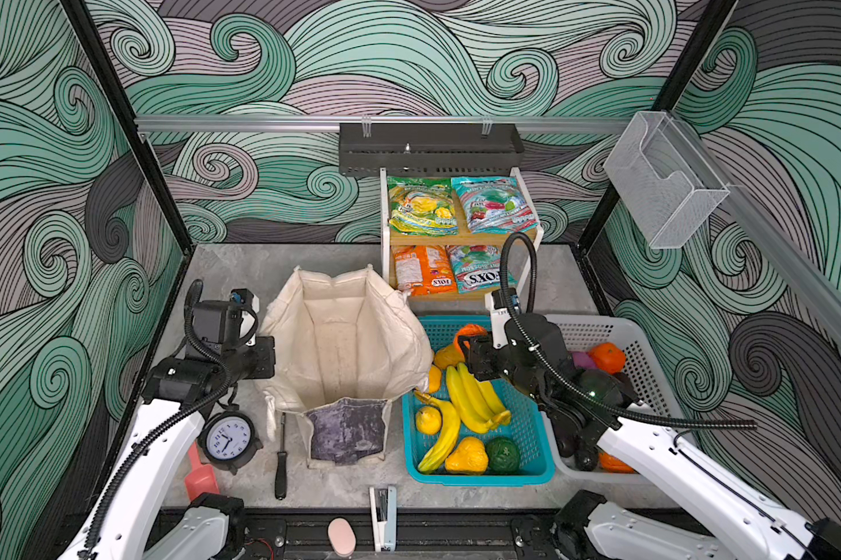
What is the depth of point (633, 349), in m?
0.926
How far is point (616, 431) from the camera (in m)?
0.481
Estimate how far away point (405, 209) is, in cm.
78.8
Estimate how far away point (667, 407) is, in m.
0.824
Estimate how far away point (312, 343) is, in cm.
99.8
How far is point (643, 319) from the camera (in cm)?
103.1
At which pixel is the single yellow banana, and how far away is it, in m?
(450, 426), 0.832 m
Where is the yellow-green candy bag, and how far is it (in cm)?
(418, 207), 78.7 cm
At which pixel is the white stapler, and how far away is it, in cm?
(384, 499), 77.4 cm
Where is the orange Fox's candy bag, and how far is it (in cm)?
(423, 270), 92.5 cm
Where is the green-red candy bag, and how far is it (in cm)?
(490, 204), 78.9 cm
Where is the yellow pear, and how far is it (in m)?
(471, 458), 0.790 m
